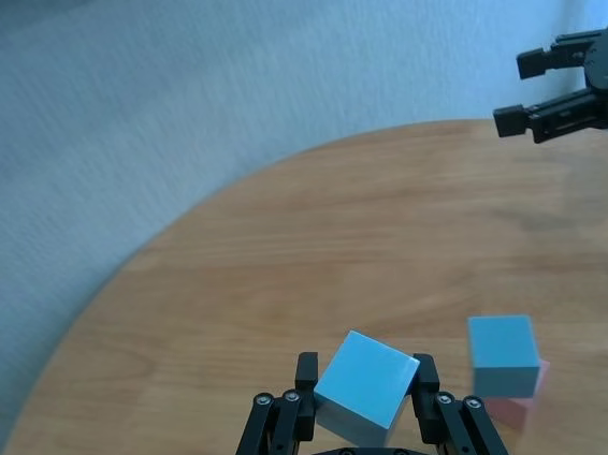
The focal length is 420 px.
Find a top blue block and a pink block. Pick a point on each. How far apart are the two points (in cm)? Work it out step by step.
Top blue block: pixel (502, 340), depth ≈ 20.3 cm
Pink block: pixel (511, 412), depth ≈ 22.0 cm
Difference across the image ≈ 4.3 cm
Depth difference = 22.0 − 20.3 = 1.7 cm
Distance = √(difference across the image² + depth difference²) = √(4.3² + 1.7²) = 4.6 cm
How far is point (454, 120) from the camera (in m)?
0.48
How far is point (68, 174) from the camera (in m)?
0.38
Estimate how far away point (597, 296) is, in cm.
27.9
